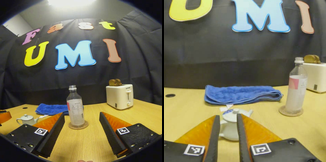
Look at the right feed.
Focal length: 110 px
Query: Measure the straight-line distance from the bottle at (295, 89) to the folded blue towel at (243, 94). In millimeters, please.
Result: 255 mm
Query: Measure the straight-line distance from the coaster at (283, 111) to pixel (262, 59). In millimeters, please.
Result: 388 mm
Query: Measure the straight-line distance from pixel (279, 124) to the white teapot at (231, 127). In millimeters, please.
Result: 162 mm
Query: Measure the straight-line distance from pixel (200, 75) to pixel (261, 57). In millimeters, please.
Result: 394 mm
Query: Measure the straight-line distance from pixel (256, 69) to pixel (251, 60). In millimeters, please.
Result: 75 mm
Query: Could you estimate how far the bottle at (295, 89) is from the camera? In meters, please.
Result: 0.319 m
